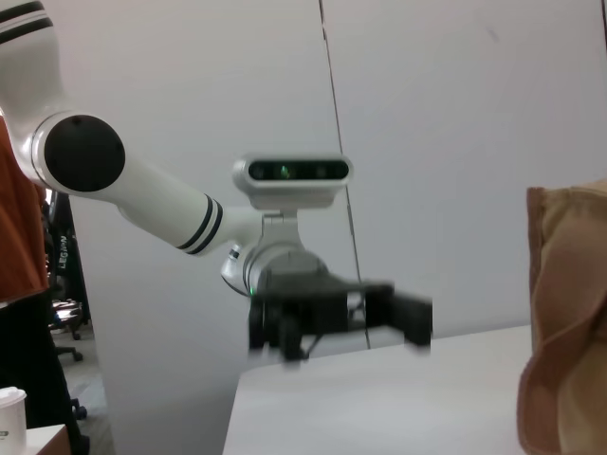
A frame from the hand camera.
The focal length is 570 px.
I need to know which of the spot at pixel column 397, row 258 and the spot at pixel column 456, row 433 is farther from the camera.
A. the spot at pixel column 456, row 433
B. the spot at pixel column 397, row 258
B
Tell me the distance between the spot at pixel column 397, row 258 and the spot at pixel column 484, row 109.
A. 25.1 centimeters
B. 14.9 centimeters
A
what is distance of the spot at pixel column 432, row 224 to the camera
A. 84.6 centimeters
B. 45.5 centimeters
A
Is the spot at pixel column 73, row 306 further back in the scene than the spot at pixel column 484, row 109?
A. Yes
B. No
A
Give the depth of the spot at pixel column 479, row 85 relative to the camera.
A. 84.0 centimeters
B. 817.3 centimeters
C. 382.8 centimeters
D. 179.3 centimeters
A
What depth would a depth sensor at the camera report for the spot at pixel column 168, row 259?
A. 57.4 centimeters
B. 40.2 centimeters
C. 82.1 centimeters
C
